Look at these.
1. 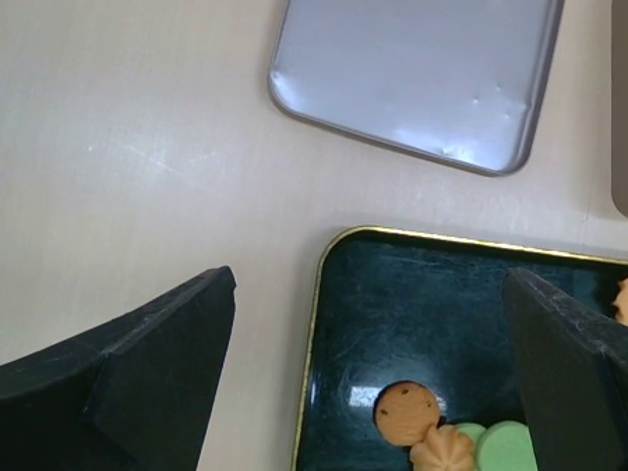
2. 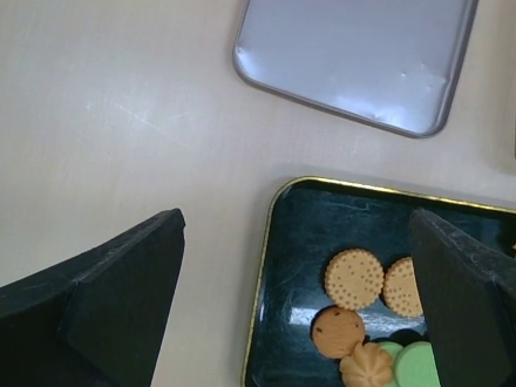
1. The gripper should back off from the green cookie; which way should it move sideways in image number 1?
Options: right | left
left
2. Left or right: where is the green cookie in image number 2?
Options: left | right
right
